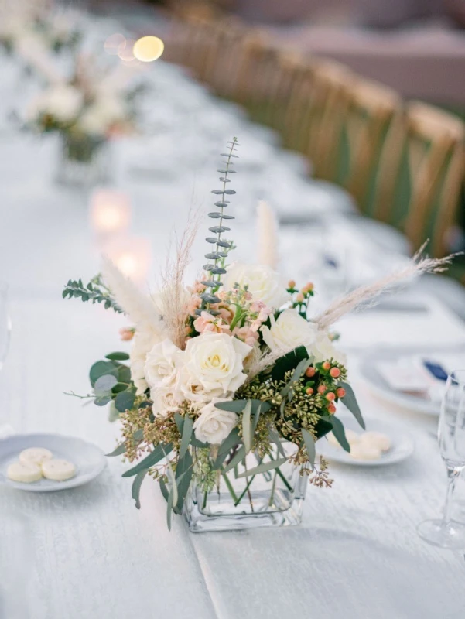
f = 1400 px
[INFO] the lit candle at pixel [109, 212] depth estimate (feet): 8.1
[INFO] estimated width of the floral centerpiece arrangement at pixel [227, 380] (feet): 1.2
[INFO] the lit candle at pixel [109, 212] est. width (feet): 0.2
